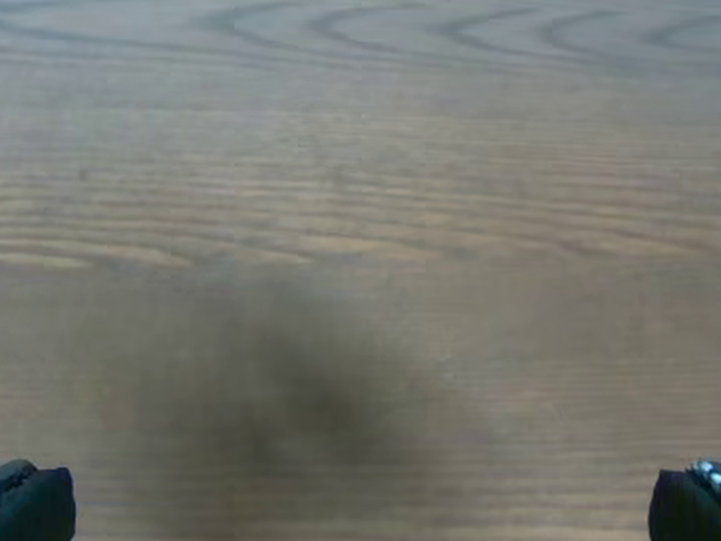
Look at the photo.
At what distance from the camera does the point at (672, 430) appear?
The scene depth at the point at (672, 430) is 0.362 m.
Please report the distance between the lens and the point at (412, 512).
The range from the camera to the point at (412, 512) is 0.324 m.
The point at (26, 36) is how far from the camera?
In this image, the depth of the point at (26, 36) is roughly 0.511 m.
